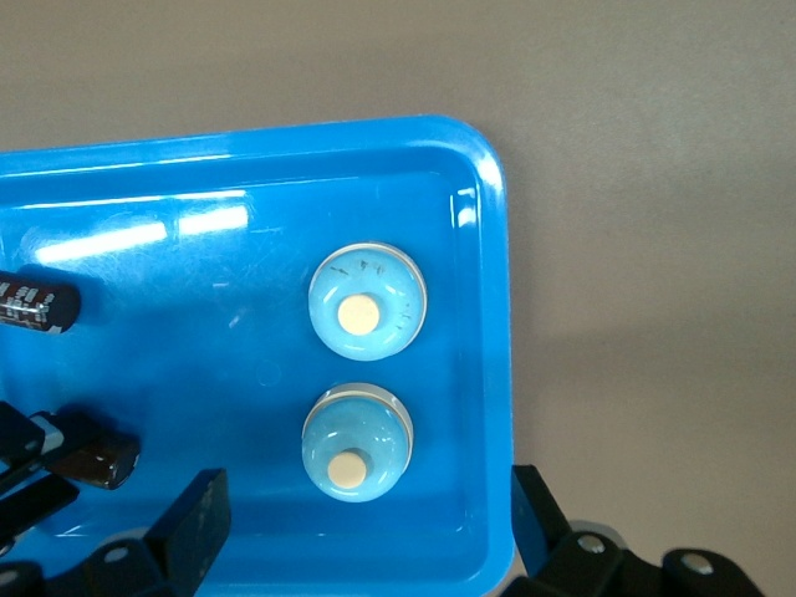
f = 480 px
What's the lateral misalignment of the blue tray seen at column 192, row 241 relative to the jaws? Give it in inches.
4.2 in to the left
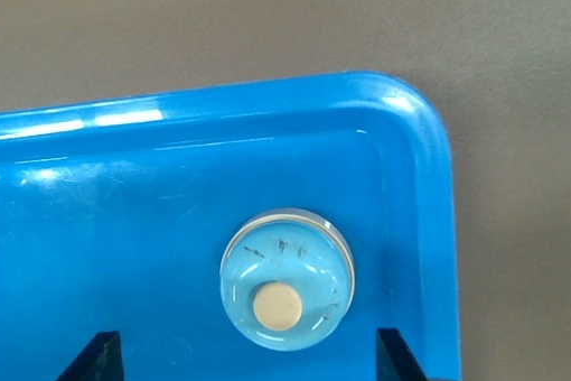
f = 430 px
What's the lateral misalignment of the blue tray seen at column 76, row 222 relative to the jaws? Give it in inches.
3.7 in to the left
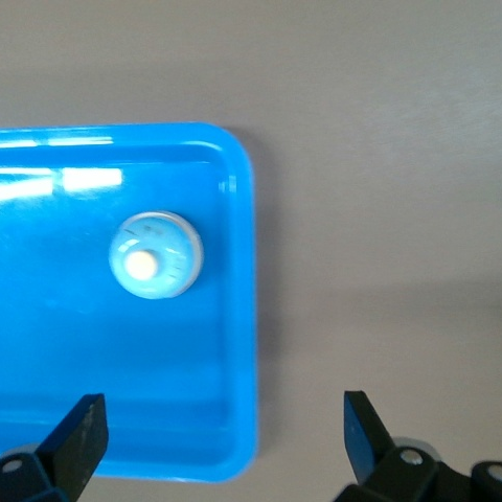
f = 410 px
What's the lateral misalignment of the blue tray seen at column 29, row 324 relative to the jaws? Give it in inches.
6.6 in to the left
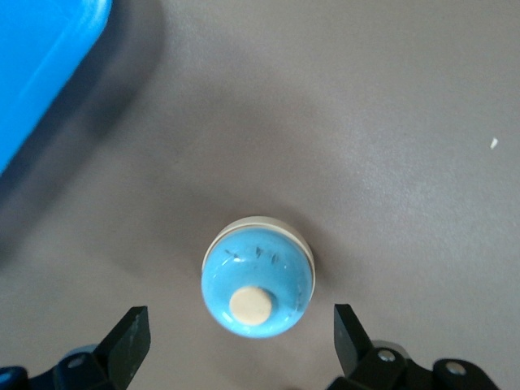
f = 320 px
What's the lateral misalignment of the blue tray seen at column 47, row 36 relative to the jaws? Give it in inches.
4.2 in to the left
